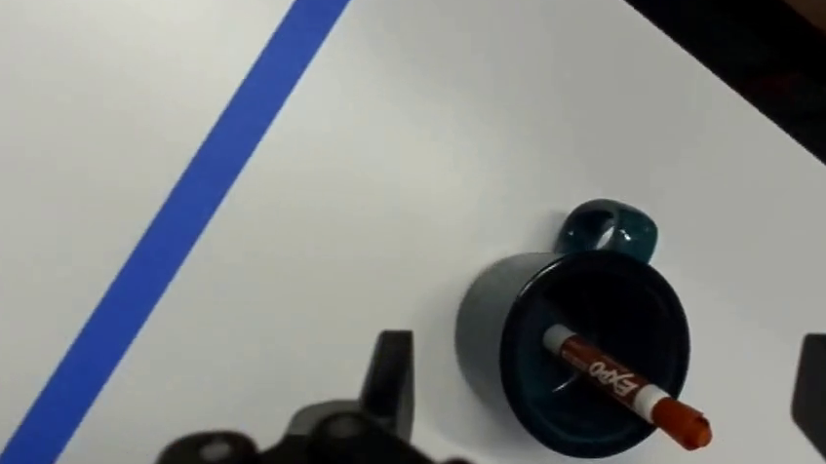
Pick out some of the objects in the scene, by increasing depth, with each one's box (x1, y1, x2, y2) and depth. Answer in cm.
- orange expo marker: [543, 325, 713, 450], 32.9 cm
- dark teal mug: [455, 199, 689, 458], 37.4 cm

